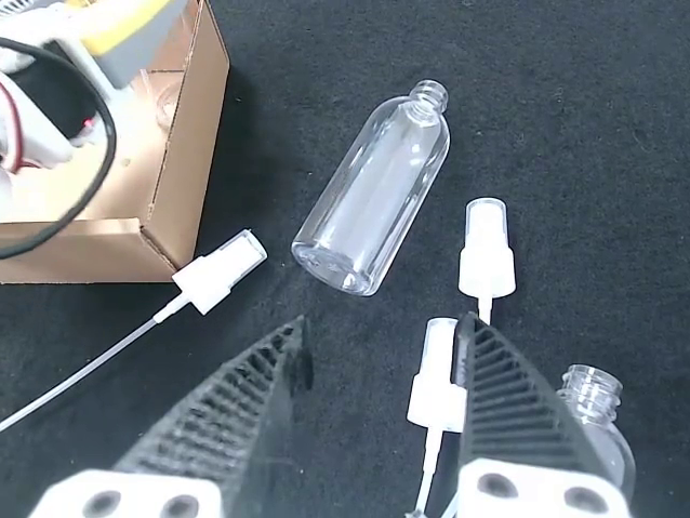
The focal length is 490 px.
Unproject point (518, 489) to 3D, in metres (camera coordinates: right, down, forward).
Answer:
(0.026, 0.035, 0.075)

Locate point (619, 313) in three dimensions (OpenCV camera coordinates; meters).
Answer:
(0.114, 0.022, 0.206)

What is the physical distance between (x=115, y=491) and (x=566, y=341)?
0.591ft

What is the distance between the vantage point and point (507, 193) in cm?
23.2

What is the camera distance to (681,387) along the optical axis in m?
0.192

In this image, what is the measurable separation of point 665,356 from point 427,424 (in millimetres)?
100

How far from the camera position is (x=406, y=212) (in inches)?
8.44

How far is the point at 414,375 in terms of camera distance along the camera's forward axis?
203mm

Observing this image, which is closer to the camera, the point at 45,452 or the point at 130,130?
the point at 45,452

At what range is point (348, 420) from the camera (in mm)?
199

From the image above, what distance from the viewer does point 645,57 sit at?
0.254 meters

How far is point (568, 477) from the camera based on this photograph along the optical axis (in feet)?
0.258

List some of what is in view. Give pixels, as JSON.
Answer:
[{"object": "uncapped clear bottle", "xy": [377, 195]}]

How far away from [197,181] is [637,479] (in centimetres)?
22.5

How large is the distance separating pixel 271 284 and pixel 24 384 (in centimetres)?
12.0

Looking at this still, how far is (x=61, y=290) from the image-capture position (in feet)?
0.776

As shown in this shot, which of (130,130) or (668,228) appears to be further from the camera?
(130,130)
